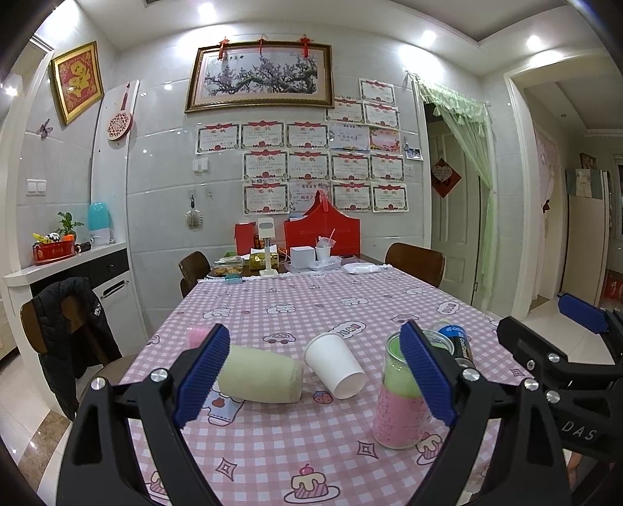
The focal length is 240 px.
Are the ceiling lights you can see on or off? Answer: The ceiling lights are on.
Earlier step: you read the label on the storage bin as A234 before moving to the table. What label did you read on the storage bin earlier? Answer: The label on the storage bin was A234.
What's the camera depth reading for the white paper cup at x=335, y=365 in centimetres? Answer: 31.0 centimetres
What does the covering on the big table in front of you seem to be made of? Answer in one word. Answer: Plastic
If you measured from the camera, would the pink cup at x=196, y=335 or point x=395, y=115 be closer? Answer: the pink cup at x=196, y=335
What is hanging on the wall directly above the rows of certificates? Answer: A large framed picture of a tree
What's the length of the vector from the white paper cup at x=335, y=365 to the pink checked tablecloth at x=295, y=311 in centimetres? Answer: 32.4 centimetres
